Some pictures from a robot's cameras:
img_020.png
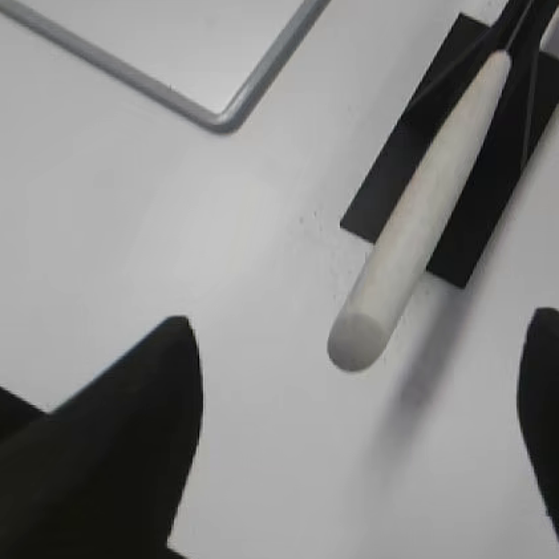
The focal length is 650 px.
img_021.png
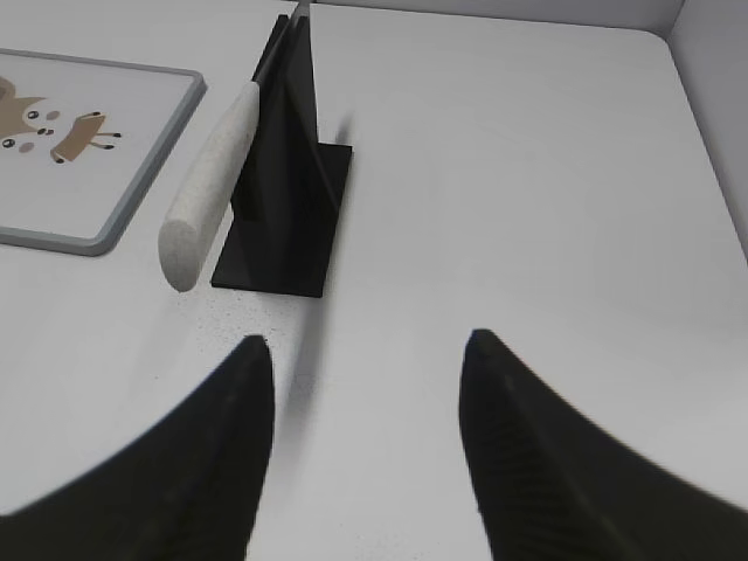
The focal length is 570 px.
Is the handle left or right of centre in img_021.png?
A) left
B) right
A

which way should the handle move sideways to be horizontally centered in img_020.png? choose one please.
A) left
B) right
A

